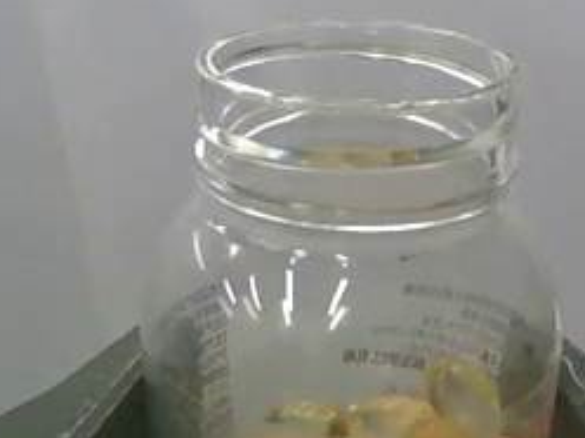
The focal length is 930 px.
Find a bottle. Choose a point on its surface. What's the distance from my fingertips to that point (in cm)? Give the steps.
Where the fingertips would meet: pixel (350, 337), depth: about 14.9 cm
Bottle: pixel (355, 328), depth: about 9.6 cm
Ahead = object depth - fingertip depth = 9.6 - 14.9 = -5.3 cm
Right of the fingertips: about 0.1 cm
Down from the fingertips: about -0.7 cm
Total distance = sqrt(ahead^2 + right^2 + down^2) = sqrt((-5.3)^2 + 0.1^2 + (-0.7)^2) = 5.3 cm
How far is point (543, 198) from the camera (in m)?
0.788
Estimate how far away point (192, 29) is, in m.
0.845
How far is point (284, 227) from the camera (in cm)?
9.6
